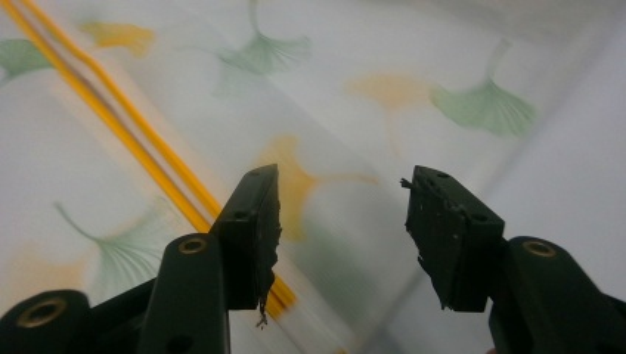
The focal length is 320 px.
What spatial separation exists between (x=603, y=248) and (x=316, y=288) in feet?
0.47

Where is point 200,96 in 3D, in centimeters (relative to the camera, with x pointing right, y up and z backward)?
(-6.6, 4.7, -18.7)

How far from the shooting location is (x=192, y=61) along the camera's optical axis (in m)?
0.20

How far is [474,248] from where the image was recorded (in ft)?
0.23

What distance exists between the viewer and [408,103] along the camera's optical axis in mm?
192

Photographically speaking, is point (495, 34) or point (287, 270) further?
point (495, 34)

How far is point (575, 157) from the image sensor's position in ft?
0.59

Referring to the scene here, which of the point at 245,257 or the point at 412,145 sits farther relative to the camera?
the point at 412,145

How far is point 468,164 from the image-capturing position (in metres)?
0.17

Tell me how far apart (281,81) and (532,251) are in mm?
161

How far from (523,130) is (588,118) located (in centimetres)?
4.5

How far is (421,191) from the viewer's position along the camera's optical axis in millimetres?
94

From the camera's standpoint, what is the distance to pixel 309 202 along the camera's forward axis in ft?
0.53

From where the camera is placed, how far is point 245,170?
0.17 metres

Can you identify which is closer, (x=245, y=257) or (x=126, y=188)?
(x=245, y=257)

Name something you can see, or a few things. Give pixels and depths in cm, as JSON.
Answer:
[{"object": "zipper", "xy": [111, 117], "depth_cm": 17.8}]

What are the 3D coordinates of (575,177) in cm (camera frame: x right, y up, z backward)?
(14.4, -0.1, -17.5)

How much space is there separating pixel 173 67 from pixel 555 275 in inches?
8.21
